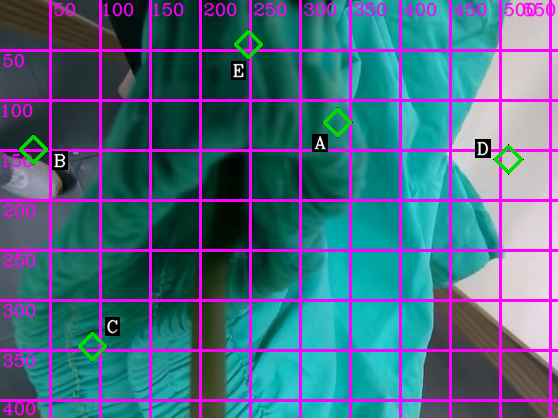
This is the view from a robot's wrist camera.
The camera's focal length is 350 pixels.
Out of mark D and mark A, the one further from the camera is mark D.
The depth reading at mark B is 90 cm.
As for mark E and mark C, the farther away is mark C.
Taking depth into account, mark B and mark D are 106 cm apart.
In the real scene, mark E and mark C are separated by 9 cm, point to point.
